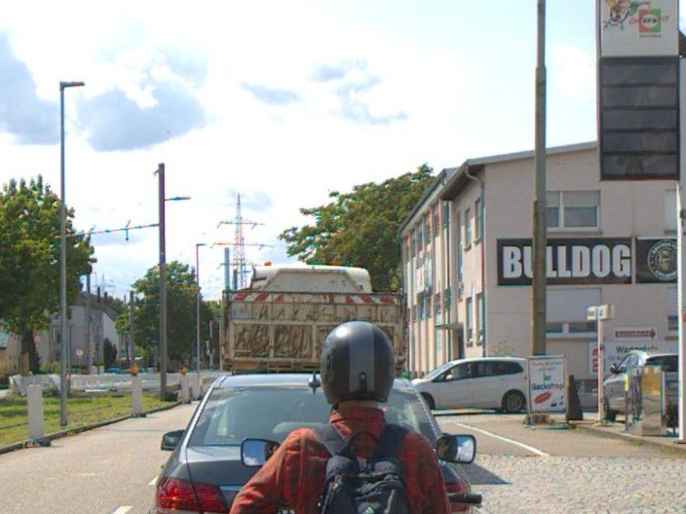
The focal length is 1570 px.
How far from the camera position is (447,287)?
63.5 m

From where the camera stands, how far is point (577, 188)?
1970 inches

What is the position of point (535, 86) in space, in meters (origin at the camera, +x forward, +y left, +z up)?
(37.18, -4.51, 3.80)

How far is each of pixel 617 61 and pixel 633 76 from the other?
358 mm

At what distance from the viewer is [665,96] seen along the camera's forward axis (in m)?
25.8

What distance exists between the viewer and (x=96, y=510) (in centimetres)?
1653

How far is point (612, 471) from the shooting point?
827 inches

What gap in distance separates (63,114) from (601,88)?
1980 centimetres

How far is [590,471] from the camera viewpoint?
21220 millimetres

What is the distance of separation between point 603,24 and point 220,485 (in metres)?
19.0

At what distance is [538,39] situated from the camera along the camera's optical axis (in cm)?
3719

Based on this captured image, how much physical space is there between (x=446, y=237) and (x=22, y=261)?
2215 centimetres

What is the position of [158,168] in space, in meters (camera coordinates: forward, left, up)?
(70.31, 8.19, 3.70)

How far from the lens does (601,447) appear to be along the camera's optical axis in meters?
26.0

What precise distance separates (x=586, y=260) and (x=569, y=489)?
1265 inches

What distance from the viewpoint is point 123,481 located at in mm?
20512

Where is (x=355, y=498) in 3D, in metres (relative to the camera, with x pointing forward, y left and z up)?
(4.51, -0.04, -0.67)
